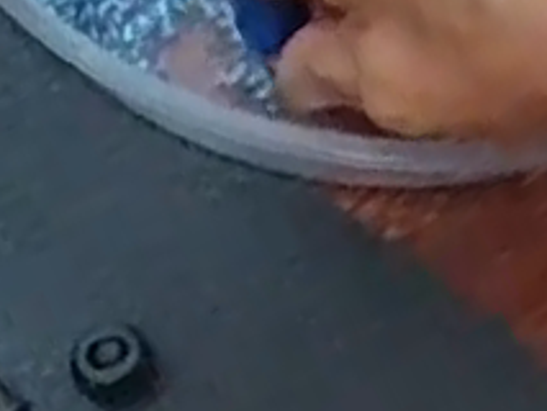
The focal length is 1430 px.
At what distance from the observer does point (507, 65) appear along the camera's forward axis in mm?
269

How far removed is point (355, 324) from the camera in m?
0.322

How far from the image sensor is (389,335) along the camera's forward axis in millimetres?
320

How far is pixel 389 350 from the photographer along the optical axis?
1.046 ft

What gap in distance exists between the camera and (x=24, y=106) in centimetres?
35.1

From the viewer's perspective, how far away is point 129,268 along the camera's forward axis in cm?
33.0

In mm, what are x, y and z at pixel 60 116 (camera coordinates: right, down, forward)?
(-52, -22, 349)

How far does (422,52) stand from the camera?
0.907 ft

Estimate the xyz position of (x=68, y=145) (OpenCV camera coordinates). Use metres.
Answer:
(-0.050, -0.015, 0.345)

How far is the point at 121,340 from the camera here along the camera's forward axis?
312 mm

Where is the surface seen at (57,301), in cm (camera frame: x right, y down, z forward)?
(-5.0, 2.2, 32.7)

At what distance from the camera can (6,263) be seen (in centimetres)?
33.4

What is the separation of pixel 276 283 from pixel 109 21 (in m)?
0.082
